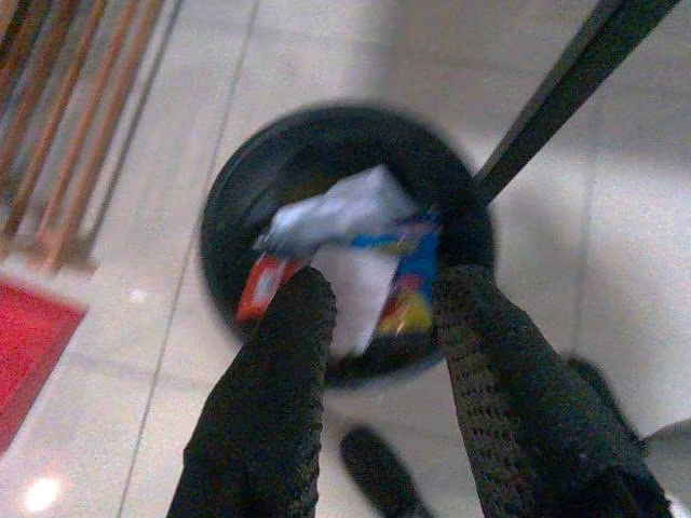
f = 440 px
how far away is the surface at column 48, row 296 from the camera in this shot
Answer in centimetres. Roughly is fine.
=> The depth is 61 centimetres.
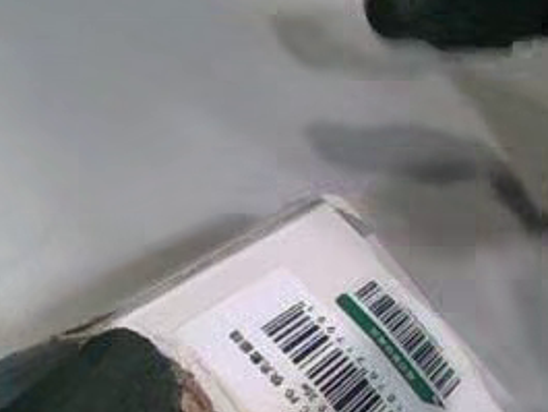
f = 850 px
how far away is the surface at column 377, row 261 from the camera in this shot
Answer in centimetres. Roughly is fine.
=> The depth is 16 centimetres.
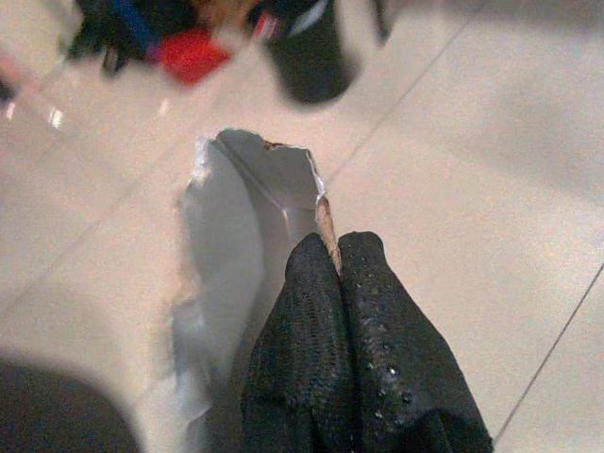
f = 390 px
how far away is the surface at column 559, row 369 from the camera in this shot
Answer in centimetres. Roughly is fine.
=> The depth is 59 centimetres.
